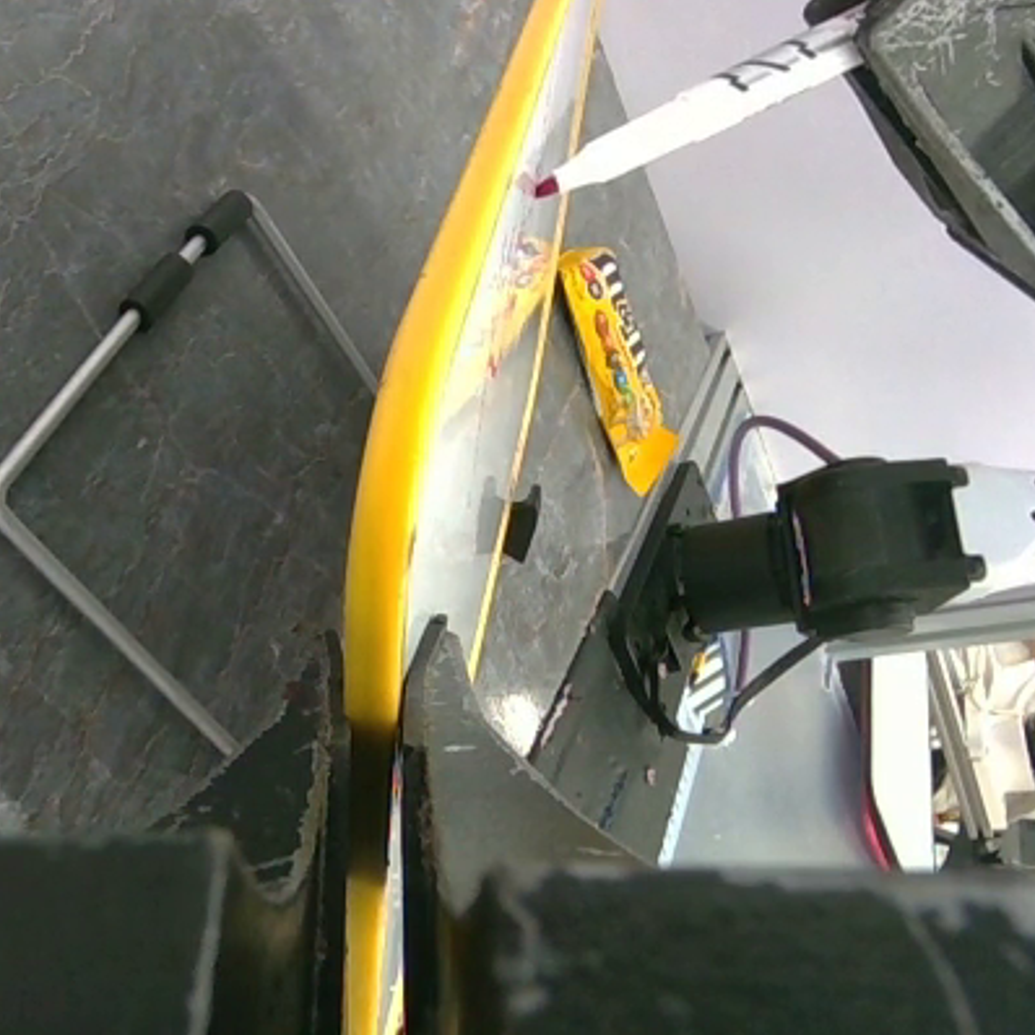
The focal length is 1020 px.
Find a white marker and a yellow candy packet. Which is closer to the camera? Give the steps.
White marker: at (690, 118), depth: about 19.5 cm
Yellow candy packet: at (617, 352), depth: about 55.0 cm
Depths: 19.5 < 55.0
Closer to the camera: white marker
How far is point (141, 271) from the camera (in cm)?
28.7
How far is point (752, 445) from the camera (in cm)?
82.6
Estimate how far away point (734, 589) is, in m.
0.546
